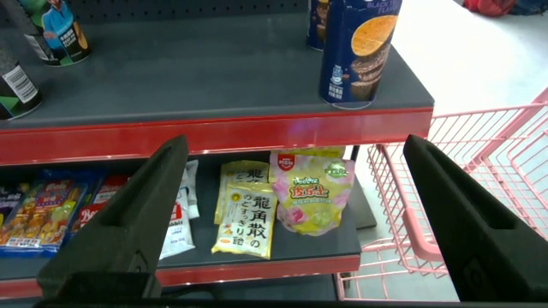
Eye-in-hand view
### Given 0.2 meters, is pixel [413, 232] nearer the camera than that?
Nope

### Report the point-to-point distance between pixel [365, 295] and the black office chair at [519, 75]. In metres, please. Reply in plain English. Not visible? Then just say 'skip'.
skip

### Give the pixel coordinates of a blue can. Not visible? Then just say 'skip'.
[357, 51]

